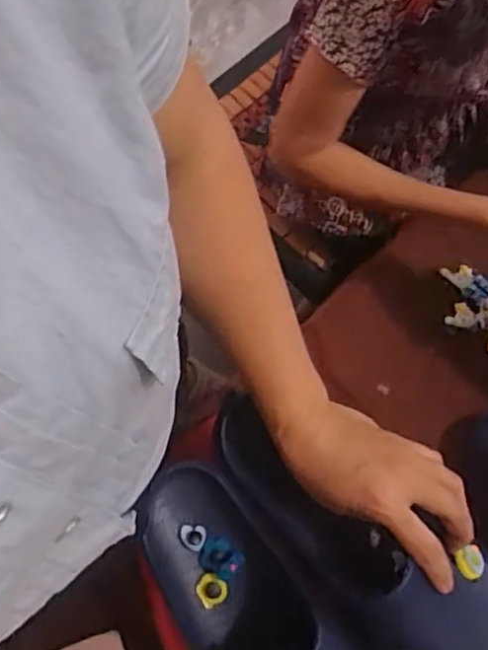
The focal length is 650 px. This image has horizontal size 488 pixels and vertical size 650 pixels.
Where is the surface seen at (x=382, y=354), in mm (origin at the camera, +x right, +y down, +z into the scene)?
(179, 37, 864)

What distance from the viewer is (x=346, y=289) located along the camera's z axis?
0.89 meters

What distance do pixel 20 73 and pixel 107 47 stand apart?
0.03 meters

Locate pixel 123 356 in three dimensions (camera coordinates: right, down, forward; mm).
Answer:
(-47, 12, 251)

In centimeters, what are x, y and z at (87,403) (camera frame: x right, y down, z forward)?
(-5.9, 2.9, 24.1)

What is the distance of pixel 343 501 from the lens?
46.1 centimetres

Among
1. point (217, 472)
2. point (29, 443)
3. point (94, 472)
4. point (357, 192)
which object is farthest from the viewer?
point (357, 192)

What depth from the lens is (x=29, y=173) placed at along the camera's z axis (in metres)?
0.19

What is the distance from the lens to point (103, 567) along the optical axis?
68.2 cm

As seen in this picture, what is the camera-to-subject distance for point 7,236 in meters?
0.19

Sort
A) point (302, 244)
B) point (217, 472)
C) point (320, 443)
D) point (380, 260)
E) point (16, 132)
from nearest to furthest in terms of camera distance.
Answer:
point (16, 132), point (320, 443), point (217, 472), point (380, 260), point (302, 244)

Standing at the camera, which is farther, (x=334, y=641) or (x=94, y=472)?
(x=334, y=641)

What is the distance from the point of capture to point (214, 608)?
517 millimetres

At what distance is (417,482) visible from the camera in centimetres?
46.7

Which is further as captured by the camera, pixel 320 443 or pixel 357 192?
pixel 357 192

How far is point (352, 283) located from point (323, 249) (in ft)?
0.53

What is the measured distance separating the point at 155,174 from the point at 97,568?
55.4cm

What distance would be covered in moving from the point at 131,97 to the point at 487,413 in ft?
2.30

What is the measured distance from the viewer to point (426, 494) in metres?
0.47

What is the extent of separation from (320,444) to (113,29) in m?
0.33

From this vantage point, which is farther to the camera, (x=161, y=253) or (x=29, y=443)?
(x=161, y=253)

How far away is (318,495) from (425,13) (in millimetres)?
424

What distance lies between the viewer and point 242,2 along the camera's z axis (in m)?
1.61
